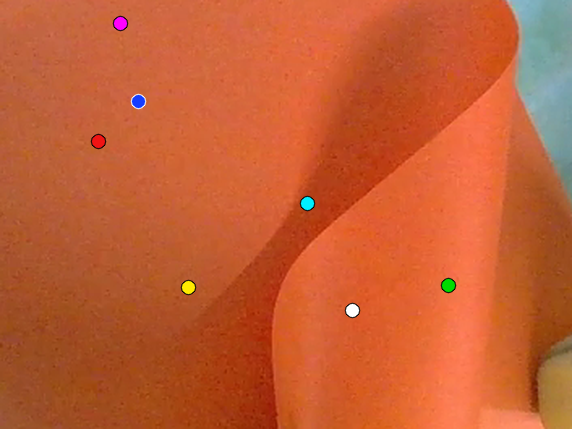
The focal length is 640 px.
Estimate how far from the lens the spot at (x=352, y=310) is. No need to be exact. Approx. 100 mm.
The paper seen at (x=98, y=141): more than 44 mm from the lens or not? Yes.
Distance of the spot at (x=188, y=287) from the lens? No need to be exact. Approx. 88 mm.
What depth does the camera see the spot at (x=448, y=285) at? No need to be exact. Approx. 108 mm.
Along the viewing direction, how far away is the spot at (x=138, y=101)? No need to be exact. Approx. 84 mm.
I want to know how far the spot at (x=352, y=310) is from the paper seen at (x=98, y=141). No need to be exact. Approx. 46 mm.
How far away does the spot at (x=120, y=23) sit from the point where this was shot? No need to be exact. Approx. 82 mm.
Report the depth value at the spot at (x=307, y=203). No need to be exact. Approx. 97 mm.
